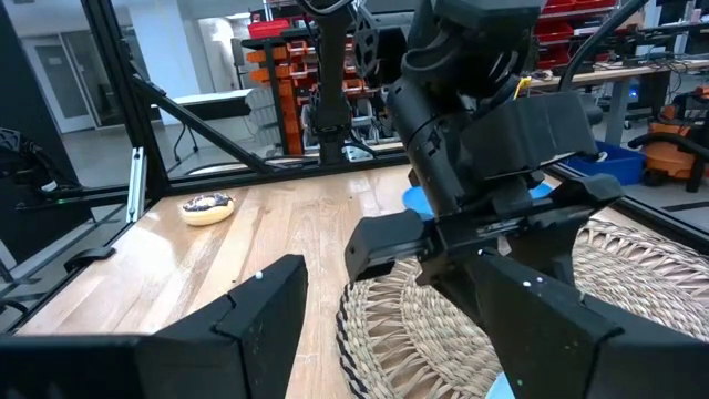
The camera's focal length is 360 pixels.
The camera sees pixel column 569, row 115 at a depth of 17 centimetres.
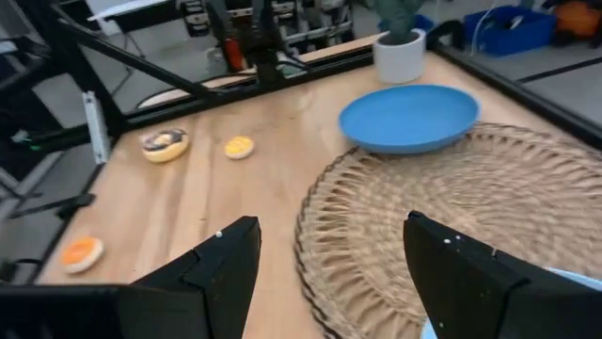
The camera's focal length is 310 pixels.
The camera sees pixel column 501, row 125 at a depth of 43 centimetres.
